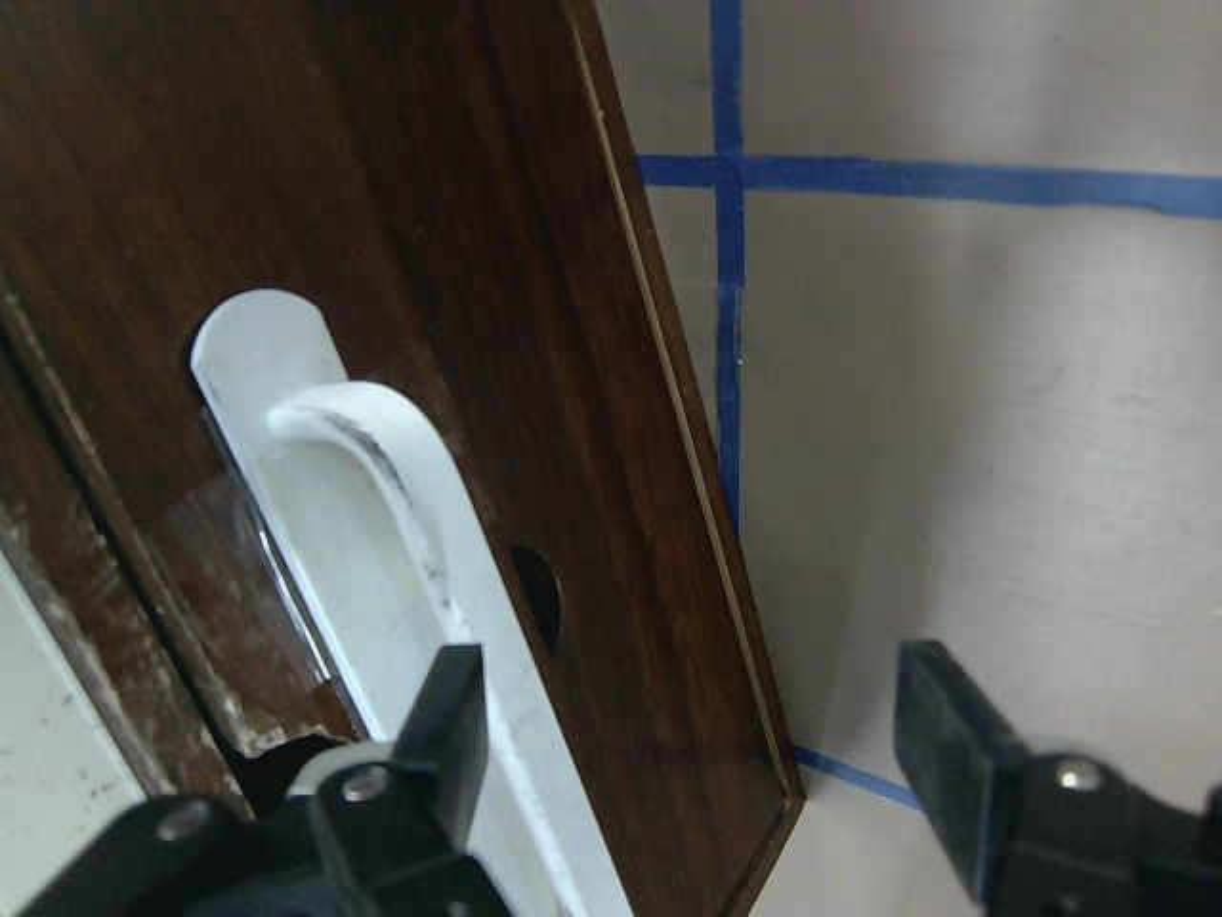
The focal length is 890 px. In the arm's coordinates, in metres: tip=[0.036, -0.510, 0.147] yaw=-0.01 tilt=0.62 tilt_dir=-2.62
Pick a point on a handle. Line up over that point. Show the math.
Handle: at (361, 554)
Spot straight below the gripper: (930, 377)
Gap right in the image ≈ -0.072 m
Gap up in the image ≈ 0.006 m, after correcting for the viewing angle (in raw pixels, the point is below the landing spot)
Image right, in the arm's axes = (cos(yaw), sin(yaw)) = (cos(-0.01), sin(-0.01)) = (1.000, -0.010)
Image up, in the arm's axes = (-sin(yaw), cos(yaw)) = (0.010, 1.000)
Move = gap right × image right + gap up × image up = -0.072 × (1.000, -0.010) + 0.006 × (0.010, 1.000) = (-0.072, 0.007) m
Goal = tip + move = (0.036, -0.510) + (-0.072, 0.007) = (-0.036, -0.503) m
Length of the move = √((-0.072)² + 0.007²) = 0.072 m
Already lined up (within 0.02 m)? 0.072 ≥ 0.02, so no
